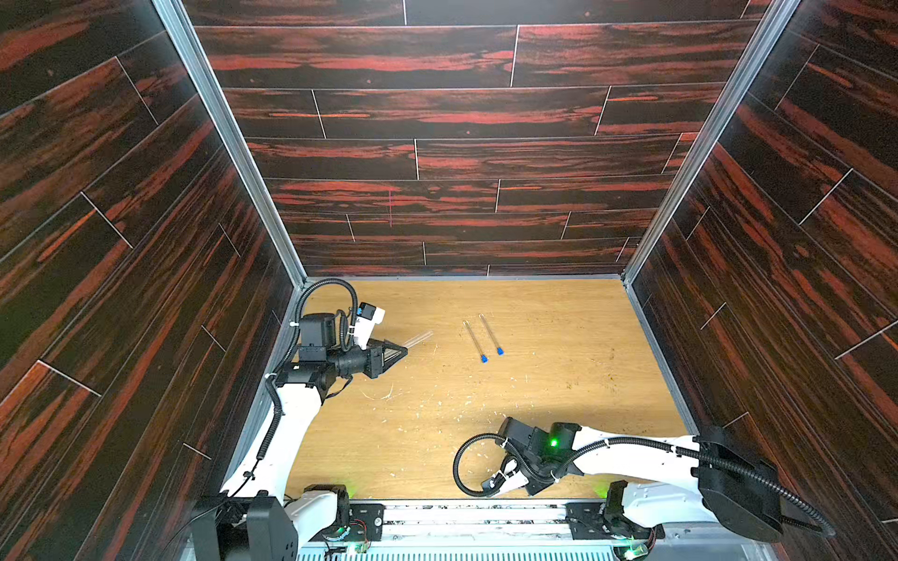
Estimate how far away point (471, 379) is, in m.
0.968
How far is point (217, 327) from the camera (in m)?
0.818
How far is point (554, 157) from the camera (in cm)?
89.5
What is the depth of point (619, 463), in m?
0.506
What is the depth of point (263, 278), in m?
1.025
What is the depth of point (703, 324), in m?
0.882
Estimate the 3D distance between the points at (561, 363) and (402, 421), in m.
0.480
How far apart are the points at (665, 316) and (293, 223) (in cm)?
118.4
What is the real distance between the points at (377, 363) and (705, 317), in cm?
82.6
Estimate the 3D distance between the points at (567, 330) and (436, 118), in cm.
71.7
